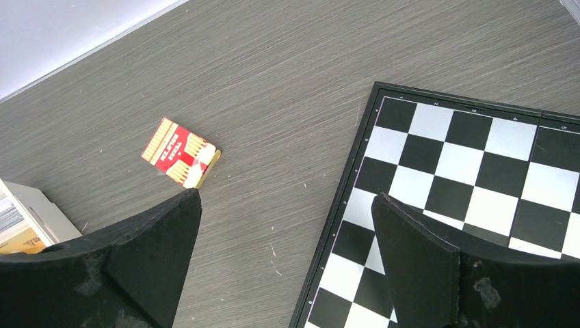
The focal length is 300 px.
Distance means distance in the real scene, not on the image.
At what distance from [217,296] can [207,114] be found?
9.56 inches

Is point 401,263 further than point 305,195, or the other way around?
point 305,195

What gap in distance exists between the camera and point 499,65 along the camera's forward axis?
313 millimetres

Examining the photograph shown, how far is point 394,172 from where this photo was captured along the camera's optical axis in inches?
11.85

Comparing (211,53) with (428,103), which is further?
(211,53)

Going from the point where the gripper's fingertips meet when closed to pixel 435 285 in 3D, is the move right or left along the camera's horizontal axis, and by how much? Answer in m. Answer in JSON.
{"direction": "right", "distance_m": 0.045}

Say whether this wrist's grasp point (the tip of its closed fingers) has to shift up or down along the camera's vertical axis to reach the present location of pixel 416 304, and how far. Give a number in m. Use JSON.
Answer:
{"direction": "down", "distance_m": 0.030}

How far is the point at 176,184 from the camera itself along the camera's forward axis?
1.341 feet

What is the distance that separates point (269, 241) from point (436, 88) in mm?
257

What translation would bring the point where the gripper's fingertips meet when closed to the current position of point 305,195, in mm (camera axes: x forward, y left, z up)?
(197, -19, -18)

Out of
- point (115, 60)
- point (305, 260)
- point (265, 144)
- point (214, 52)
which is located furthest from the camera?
point (115, 60)

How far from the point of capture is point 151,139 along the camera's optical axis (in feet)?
1.445

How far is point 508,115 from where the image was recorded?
0.279 meters

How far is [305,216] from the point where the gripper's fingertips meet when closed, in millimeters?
195

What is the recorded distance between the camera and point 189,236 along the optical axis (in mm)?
133

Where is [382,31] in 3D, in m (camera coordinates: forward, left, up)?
(0.369, -0.114, 0.168)

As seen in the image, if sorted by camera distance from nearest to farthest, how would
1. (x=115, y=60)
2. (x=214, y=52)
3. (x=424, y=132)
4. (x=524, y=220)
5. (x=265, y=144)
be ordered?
(x=524, y=220) < (x=424, y=132) < (x=265, y=144) < (x=214, y=52) < (x=115, y=60)

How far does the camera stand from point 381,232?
13.4 centimetres

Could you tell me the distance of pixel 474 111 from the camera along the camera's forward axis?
0.290 metres

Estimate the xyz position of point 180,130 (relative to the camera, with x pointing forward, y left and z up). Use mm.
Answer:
(407, 154, 48)

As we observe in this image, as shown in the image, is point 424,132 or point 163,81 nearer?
point 424,132

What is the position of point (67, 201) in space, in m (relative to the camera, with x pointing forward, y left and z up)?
(0.471, 0.361, -0.059)

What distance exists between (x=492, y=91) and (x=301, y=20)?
0.842 feet

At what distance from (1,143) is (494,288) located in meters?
0.792

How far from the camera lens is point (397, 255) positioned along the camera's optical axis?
11.6 centimetres

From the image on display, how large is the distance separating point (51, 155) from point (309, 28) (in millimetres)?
489

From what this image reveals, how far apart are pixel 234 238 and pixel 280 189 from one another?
0.083 metres
